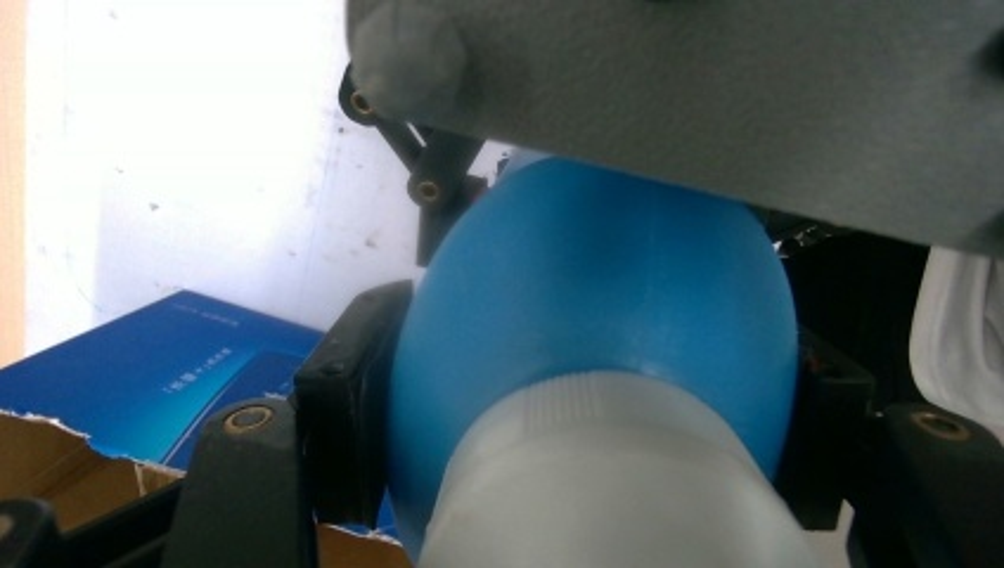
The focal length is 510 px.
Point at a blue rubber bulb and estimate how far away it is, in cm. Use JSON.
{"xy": [605, 270], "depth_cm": 6.7}
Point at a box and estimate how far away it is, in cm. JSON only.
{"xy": [110, 398], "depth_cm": 25.1}
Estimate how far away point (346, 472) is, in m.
0.073
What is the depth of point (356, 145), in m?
0.335
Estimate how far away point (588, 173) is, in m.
0.073
